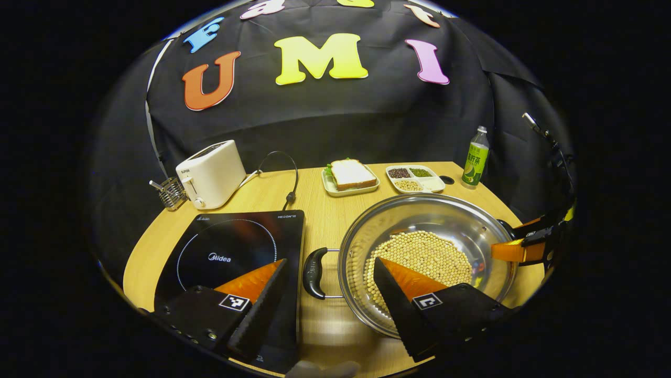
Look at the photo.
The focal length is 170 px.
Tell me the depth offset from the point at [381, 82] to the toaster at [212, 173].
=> Approx. -0.130 m.
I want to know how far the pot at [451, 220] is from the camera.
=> Approx. 0.234 m.
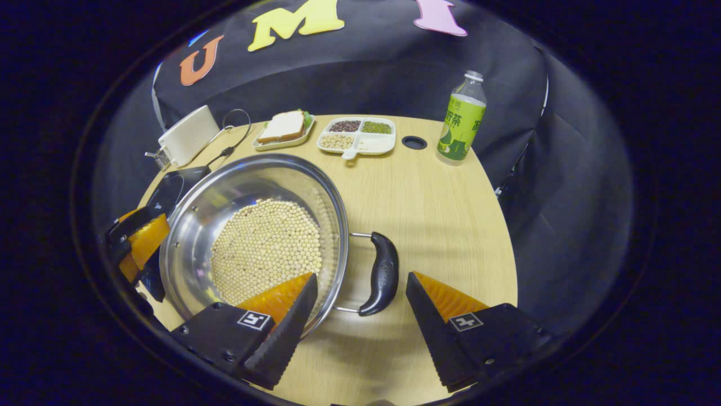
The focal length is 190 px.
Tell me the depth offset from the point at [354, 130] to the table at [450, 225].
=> Approx. -0.148 m.
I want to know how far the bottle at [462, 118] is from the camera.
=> Approx. 0.227 m.
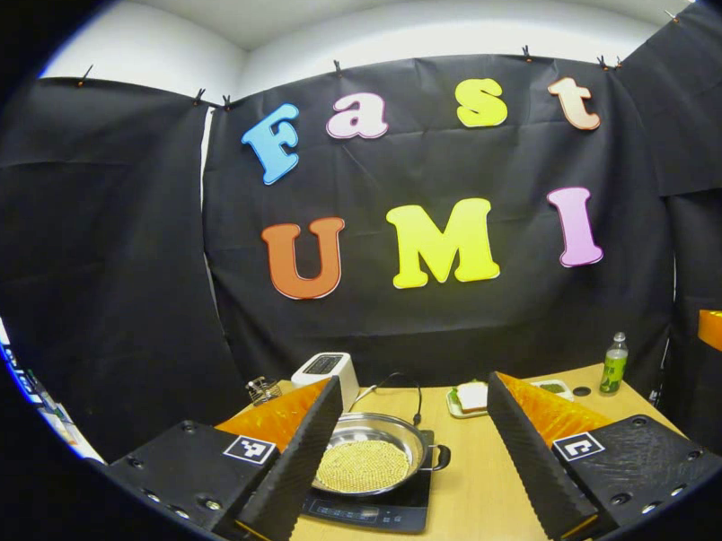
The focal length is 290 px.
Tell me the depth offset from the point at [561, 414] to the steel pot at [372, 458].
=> Approx. 0.377 m.
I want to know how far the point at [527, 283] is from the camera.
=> Approx. 0.785 m.
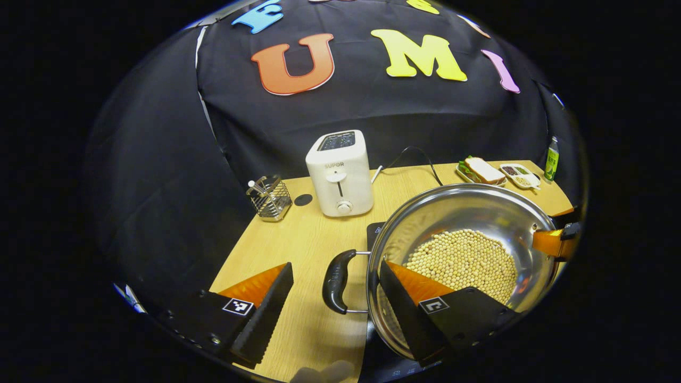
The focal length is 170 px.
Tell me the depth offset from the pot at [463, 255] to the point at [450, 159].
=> Approx. 0.390 m.
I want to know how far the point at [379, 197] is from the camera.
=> Approx. 0.417 m.
